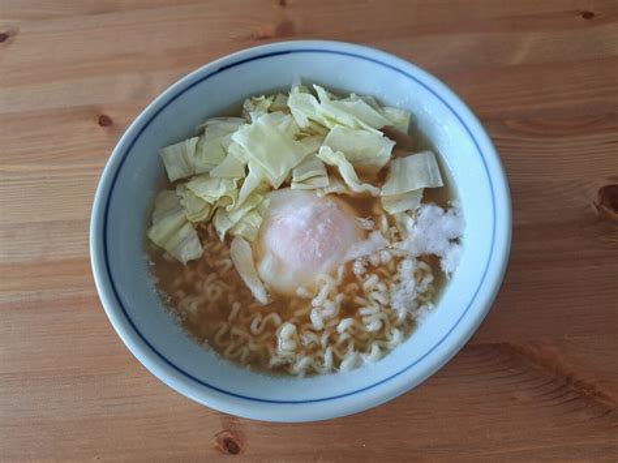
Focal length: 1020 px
(1) Need depth of the poached egg near (303, 239) from the camera. In centimeters, please.
Solution: 48.3 cm.
(2) Work out how far the spot at (254, 221) is from the camera's viewpoint. In centimeters, please.
Solution: 48.7 cm.
(3) What is the depth value of the spot at (489, 378)? In centimeters, please.
Solution: 45.4 cm.
